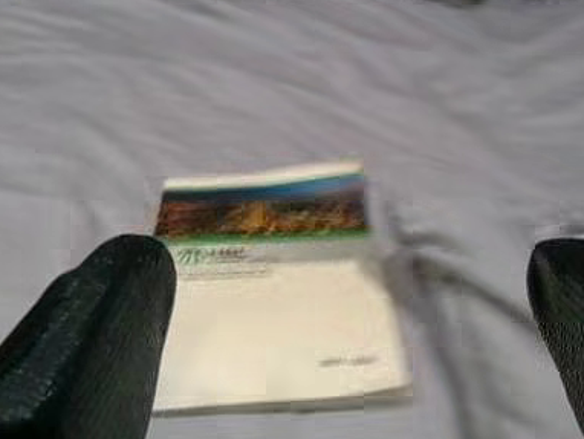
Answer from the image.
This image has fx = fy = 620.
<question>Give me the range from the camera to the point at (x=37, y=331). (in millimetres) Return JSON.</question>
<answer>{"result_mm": 69}</answer>
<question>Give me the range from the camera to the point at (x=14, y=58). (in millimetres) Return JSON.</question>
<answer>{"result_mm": 855}</answer>
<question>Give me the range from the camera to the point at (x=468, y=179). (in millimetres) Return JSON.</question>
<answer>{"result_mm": 606}</answer>
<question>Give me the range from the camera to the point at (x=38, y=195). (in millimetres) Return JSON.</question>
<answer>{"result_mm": 592}</answer>
